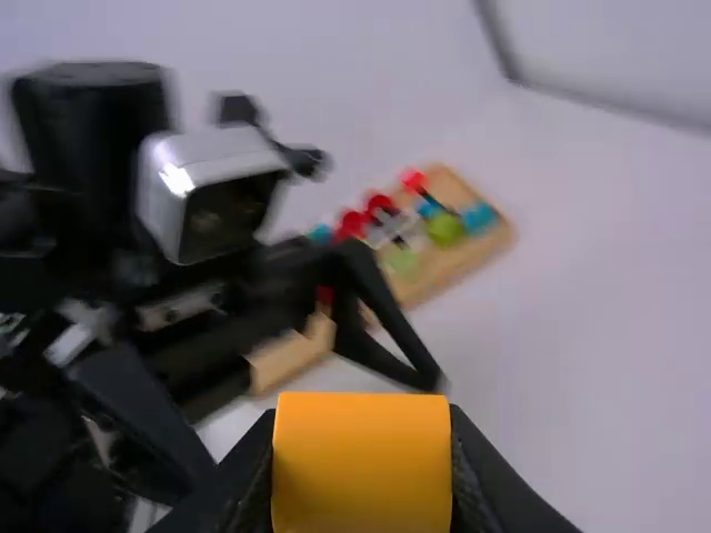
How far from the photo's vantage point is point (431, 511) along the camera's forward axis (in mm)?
77

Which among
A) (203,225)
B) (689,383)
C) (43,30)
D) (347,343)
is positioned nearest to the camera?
(203,225)

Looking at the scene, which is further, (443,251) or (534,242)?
(443,251)

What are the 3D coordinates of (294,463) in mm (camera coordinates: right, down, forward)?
(-11, 34, 77)

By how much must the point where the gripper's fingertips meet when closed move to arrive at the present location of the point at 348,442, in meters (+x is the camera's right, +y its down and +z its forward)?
(-0.002, -0.005, -0.020)

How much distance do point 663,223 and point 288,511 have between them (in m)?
0.41

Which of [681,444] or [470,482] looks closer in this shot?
[470,482]

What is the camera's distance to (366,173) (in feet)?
2.62

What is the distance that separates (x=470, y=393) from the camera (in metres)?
0.35

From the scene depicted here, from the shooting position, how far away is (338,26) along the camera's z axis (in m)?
0.67

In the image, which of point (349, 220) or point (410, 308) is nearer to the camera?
point (410, 308)

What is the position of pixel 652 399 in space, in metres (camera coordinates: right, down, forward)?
(0.189, 0.082, 0.276)

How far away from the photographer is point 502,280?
0.43 meters

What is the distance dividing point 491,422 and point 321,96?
1.922 feet

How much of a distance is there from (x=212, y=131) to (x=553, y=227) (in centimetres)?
38.3

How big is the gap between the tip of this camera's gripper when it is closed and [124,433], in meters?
0.09

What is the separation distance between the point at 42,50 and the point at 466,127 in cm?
64.3

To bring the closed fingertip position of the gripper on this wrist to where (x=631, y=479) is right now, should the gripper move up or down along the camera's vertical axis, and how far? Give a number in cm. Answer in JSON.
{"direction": "down", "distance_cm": 8.7}

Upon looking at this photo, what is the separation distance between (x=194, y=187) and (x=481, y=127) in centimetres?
64.2

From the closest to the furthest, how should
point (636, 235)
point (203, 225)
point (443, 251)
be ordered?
point (203, 225) < point (636, 235) < point (443, 251)

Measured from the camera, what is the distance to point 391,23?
68.6cm

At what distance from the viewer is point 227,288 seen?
0.19m

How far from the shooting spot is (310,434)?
0.254 feet

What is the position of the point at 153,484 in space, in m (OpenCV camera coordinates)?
(-0.073, 0.077, 0.155)

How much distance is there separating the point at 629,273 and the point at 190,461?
0.35 meters

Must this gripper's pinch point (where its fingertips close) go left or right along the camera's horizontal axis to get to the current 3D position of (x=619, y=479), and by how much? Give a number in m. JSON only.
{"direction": "right", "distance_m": 0.155}

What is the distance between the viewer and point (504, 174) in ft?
1.82
